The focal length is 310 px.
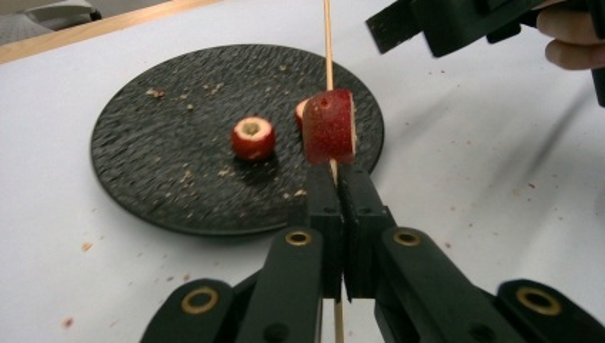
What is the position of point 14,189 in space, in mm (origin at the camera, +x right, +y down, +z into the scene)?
(-194, 12, 207)

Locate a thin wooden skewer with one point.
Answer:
(327, 36)

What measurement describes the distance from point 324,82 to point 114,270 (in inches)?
8.28

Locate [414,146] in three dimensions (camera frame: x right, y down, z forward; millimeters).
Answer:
(89, -20, 248)

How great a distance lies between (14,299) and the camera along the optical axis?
162mm

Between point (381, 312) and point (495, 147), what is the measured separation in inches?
9.01

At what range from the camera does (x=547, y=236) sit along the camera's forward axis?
196 millimetres

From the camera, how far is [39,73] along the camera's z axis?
0.294 meters

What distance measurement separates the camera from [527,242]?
19.3 cm

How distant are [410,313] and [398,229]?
2.1cm

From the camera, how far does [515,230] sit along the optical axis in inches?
7.82

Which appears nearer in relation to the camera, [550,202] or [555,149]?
[550,202]

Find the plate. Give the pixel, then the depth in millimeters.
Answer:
(186,177), 203 millimeters

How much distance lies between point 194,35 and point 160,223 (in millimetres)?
265

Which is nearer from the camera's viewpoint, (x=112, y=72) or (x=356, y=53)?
(x=112, y=72)

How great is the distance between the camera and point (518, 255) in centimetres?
18.7

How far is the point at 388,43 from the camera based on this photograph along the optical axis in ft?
0.671

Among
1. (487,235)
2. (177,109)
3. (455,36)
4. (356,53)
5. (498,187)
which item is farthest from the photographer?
(356,53)

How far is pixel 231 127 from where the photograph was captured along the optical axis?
0.241 meters
